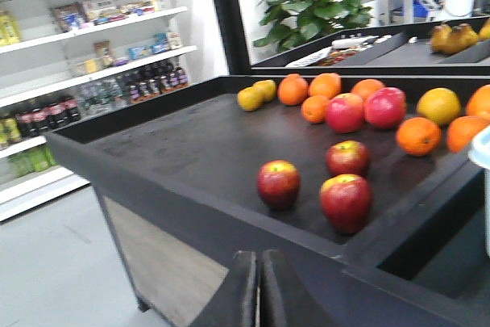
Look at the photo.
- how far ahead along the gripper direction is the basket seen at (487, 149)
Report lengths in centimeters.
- Estimated 29.2 centimeters.
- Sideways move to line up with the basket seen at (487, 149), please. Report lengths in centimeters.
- Maybe 24.1 centimeters right.
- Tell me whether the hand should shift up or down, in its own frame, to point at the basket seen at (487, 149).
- Go down.
